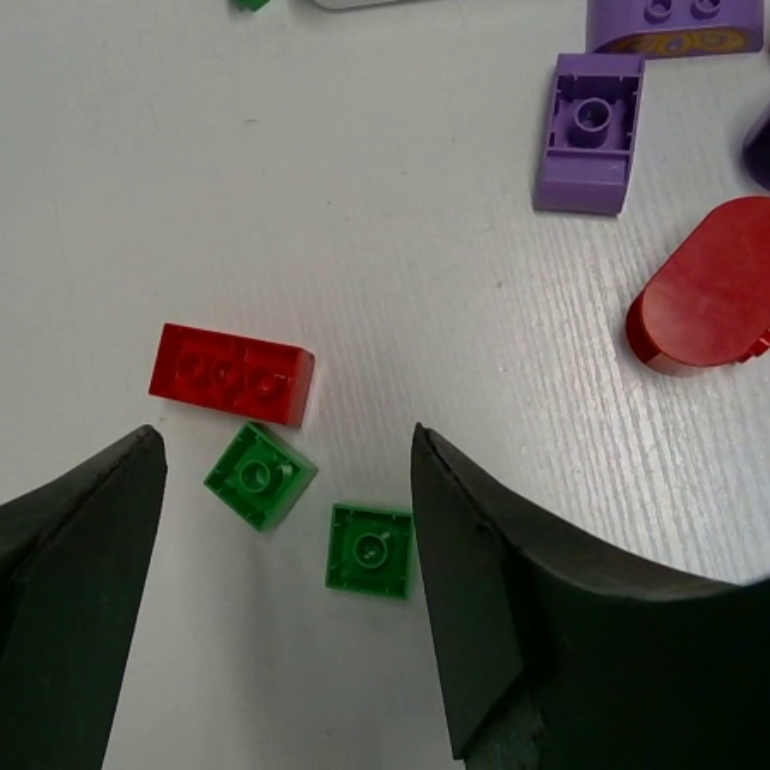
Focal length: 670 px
**Which side of the square green brick @ <259, 474> are the gripper jaws on in the image, right or left?**
Right.

**i'm wondering: would 3 centimeters forward take the fingertips past the square green brick @ <259, 474>?**
No.

